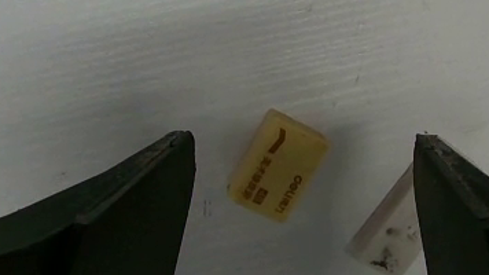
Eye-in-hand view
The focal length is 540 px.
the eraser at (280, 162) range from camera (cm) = 17.9
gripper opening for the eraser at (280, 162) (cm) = 2.4
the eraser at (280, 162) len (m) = 0.033
